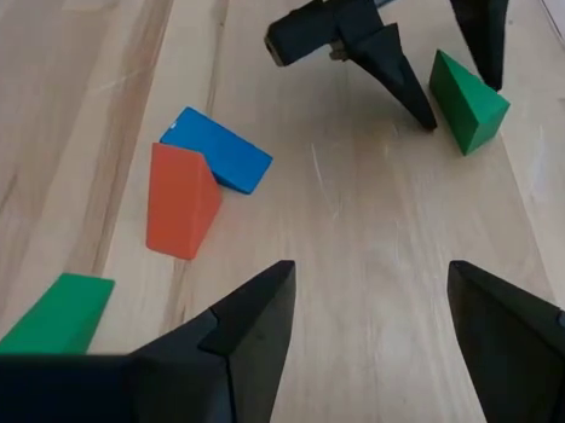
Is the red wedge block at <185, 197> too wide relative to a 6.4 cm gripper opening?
No.

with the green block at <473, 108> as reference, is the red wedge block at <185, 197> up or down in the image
Down.

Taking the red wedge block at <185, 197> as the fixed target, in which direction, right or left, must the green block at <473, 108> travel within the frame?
Left.

